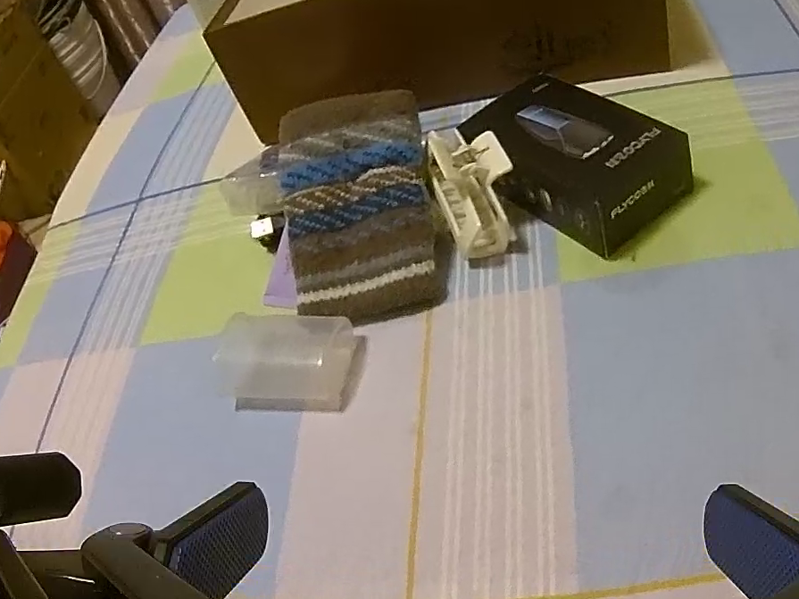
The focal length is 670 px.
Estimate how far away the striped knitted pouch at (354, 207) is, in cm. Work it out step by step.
Physical size ≈ 8.9 cm
Endpoints: (285, 217), (428, 197)
Size in the image = √((428 - 285)² + (217 - 197)²) = 144 px
Depth = focal length × physical size / size in the image = 670 × 8.9 / 144 = 41.4 cm
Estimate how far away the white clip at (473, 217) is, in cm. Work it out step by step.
Physical size ≈ 7.1 cm
Endpoints: (468, 144), (476, 258)
Size in the image = √((476 - 468)² + (258 - 144)²) = 114 px
Depth = focal length × physical size / size in the image = 670 × 7.1 / 114 = 41.7 cm
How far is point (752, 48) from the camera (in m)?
0.47
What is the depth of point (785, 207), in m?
0.37
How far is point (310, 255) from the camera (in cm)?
38.8
